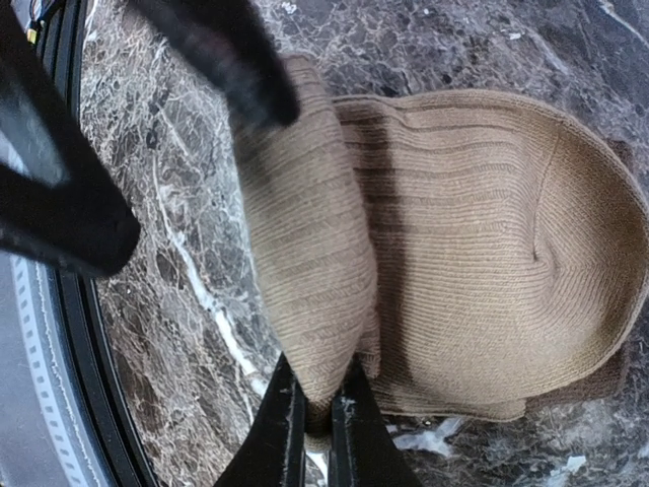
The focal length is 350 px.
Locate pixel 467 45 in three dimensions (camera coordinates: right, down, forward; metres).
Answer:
(0.045, -0.058, 0.084)

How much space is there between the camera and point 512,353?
6.6cm

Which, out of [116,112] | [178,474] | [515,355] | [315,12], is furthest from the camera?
[116,112]

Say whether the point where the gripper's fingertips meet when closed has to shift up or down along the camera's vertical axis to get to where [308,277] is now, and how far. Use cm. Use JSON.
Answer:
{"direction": "up", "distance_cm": 2.3}

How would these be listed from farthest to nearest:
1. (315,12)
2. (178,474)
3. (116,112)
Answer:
(116,112) > (178,474) > (315,12)

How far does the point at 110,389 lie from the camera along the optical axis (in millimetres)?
145

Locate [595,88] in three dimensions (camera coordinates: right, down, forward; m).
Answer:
(0.079, -0.044, 0.068)

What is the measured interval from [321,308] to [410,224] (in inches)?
1.18

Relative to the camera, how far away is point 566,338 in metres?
0.060

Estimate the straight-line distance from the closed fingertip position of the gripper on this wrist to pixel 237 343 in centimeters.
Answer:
4.2

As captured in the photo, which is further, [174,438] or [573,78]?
[174,438]

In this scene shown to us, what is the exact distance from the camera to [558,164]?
67mm

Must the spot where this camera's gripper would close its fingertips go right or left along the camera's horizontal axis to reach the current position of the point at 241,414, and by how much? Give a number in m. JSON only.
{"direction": "left", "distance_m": 0.027}

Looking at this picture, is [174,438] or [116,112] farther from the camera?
[116,112]

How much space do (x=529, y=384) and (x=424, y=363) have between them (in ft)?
0.086

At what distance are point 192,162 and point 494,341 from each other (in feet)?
0.375

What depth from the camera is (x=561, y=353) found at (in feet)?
0.199

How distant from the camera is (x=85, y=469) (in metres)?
0.158

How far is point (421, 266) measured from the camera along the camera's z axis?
7.8 centimetres

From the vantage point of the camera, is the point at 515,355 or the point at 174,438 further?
the point at 174,438

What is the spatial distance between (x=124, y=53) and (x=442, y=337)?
197 millimetres

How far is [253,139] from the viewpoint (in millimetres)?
74

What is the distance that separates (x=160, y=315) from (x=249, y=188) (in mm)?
81

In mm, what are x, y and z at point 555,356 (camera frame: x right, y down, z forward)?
(53, 25, 61)

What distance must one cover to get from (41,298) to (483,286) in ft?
0.770

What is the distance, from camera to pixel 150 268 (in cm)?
13.1

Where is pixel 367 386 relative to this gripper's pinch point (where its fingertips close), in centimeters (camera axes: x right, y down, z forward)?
(0.9, -0.3, -1.9)
